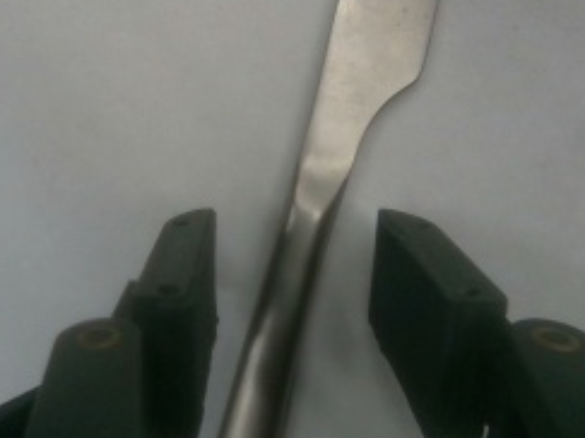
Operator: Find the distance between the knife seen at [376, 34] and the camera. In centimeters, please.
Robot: Roughly 11.4 centimeters from the viewpoint.
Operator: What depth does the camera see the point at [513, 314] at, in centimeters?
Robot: Depth: 11.8 centimeters.
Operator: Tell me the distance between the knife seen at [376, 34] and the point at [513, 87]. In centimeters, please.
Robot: I get 3.2 centimeters.
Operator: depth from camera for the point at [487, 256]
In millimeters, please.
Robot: Roughly 118 millimeters.
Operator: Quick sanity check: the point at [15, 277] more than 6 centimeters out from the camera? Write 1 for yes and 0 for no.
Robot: 1
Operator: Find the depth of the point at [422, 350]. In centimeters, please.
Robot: Somewhere near 7.8 centimeters.
